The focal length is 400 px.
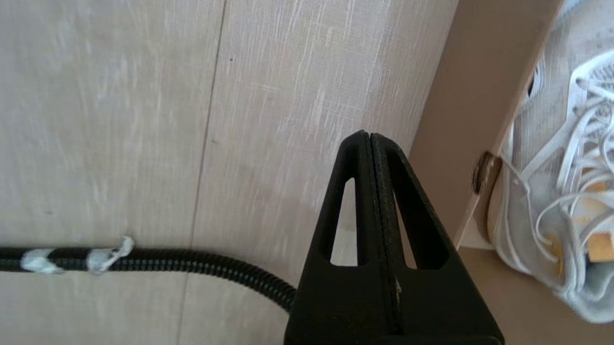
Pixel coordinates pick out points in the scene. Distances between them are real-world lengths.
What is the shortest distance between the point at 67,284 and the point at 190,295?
5.07 inches

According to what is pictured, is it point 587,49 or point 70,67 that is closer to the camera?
point 587,49

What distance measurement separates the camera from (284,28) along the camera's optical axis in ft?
1.043

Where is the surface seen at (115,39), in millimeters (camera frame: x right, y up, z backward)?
(-150, 105, -320)

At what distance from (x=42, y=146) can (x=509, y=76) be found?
14.89 inches

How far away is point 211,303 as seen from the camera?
0.472 m

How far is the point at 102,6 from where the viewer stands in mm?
308

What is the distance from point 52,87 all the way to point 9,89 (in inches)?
1.34

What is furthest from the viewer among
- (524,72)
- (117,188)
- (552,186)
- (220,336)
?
(220,336)

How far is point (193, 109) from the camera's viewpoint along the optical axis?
0.350 m

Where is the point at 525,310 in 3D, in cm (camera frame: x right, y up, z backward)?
(18.7, -11.8, -33.3)

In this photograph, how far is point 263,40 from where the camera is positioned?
1.056ft

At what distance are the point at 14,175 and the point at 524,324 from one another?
46.5 centimetres

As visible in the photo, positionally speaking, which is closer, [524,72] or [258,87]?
[524,72]

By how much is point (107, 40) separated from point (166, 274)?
24.9 centimetres

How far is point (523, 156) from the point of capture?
0.308m

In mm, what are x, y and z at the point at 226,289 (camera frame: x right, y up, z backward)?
(-92, -132, -462)

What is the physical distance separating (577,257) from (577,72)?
0.133 m

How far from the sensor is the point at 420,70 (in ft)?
1.105

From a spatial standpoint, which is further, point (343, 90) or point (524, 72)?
point (343, 90)

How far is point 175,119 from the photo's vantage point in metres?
0.353

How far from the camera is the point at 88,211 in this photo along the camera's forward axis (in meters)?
0.400

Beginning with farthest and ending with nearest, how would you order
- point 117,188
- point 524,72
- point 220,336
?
point 220,336 → point 117,188 → point 524,72
